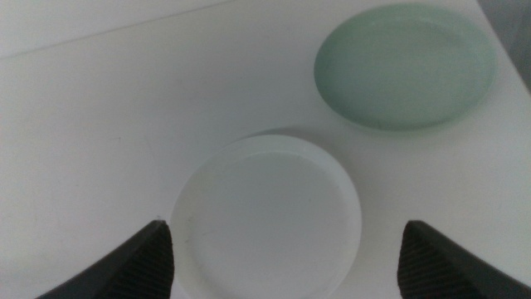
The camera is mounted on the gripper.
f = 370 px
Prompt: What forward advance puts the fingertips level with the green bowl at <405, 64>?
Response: 13.0 in ahead.

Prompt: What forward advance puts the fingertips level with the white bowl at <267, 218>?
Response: 8.6 in ahead.

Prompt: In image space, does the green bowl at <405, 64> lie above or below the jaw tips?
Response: In the photo, the green bowl at <405, 64> is above the jaw tips.

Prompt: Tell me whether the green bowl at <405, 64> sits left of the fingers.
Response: No.

